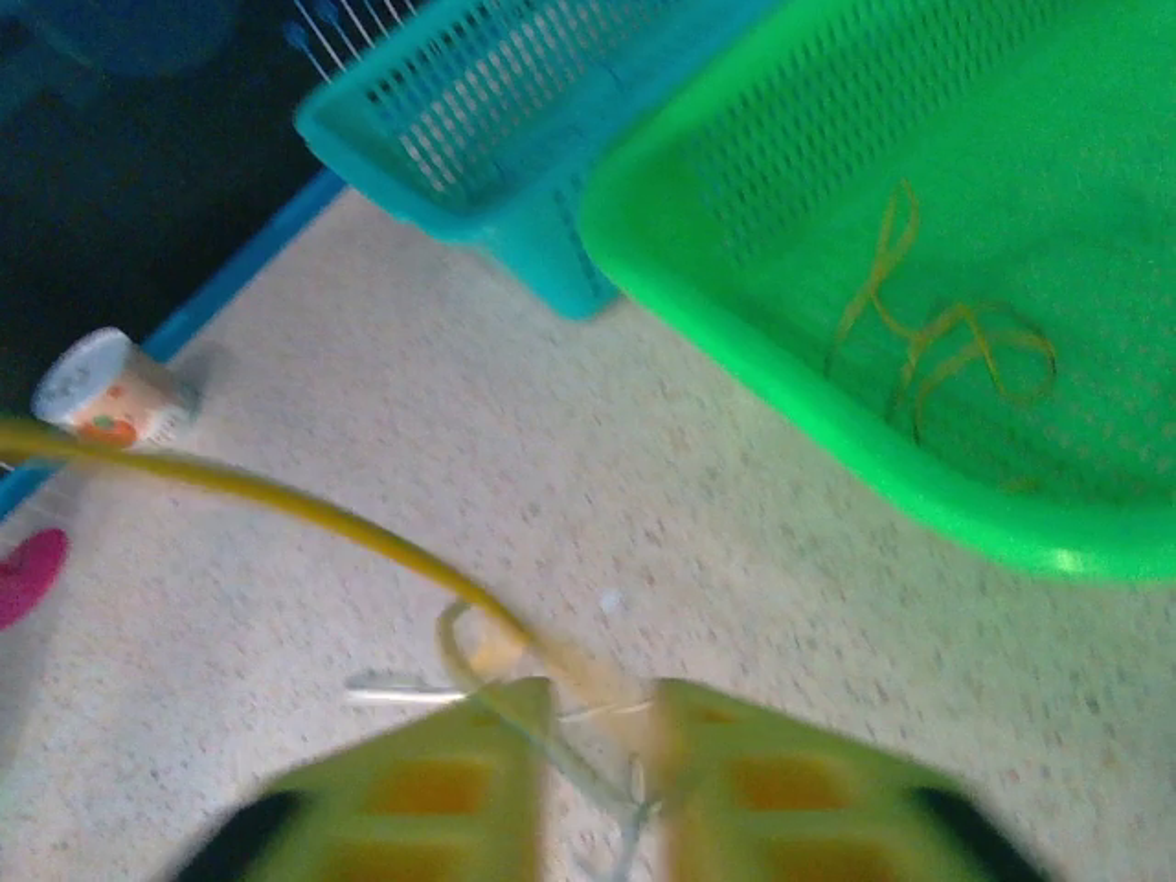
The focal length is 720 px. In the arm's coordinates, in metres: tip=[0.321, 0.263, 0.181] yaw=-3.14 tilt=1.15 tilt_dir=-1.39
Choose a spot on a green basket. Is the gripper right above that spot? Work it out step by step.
Green basket: pixel (1022, 114)
Where the gripper would land: (805, 876)
Error right in the image ≈ 0.162 m
Error up in the image ≈ 0.312 m
Image right, in the arm's axes = (cos(yaw), sin(yaw)) = (cos(-3.14), sin(-3.14)) = (-1.000, -0.002)
Image up, in the arm's axes = (-sin(yaw), cos(yaw)) = (0.002, -1.000)
Move = error right * image right + error up * image up = 0.162 * (-1.000, -0.002) + 0.312 * (0.002, -1.000) = (-0.161, -0.312) m
New position = tip + move = (0.321, 0.263) + (-0.161, -0.312) = (0.160, -0.049) m
Length of the move = sqrt((-0.161)^2 + (-0.312)^2) = 0.351 m
Lined up (within 0.02 m)? 0.351 >= 0.02, so no
